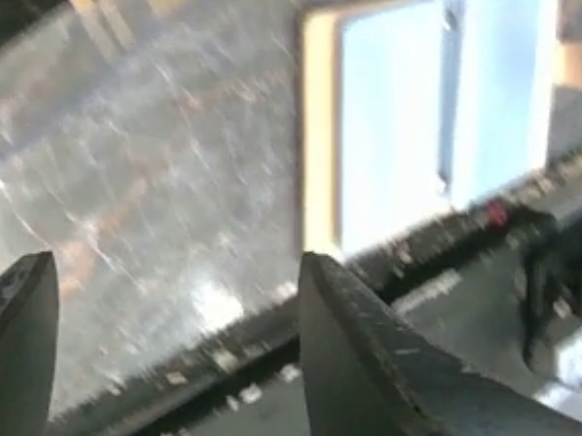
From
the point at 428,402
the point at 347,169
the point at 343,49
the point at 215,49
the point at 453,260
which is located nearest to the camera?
the point at 428,402

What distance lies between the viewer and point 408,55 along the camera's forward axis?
355 mm

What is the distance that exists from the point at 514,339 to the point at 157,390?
232mm

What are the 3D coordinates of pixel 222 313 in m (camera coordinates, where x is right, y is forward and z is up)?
(-0.027, 0.338, -0.036)

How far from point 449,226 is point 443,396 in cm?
34.6

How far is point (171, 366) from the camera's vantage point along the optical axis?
332 millimetres

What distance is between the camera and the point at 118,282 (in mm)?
299

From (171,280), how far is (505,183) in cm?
19.0

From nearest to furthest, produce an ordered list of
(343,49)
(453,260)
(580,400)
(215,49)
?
(215,49), (343,49), (453,260), (580,400)

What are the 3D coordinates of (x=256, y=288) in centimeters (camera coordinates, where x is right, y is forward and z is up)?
(-1.5, 34.7, -2.7)

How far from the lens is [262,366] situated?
0.369 m

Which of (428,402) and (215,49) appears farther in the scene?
(215,49)

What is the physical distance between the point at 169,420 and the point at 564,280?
24.7 cm

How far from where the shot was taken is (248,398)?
1.188 ft

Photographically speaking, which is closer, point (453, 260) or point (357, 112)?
point (357, 112)

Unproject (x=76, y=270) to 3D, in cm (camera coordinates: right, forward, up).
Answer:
(-7.2, 28.6, -1.7)

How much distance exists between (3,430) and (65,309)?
0.194 metres

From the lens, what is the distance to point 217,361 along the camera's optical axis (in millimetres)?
350

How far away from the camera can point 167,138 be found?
294 mm

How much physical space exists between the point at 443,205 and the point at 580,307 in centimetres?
15.0

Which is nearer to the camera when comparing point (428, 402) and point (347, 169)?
point (428, 402)

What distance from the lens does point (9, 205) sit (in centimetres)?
26.1

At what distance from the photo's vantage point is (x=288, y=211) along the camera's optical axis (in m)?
0.345
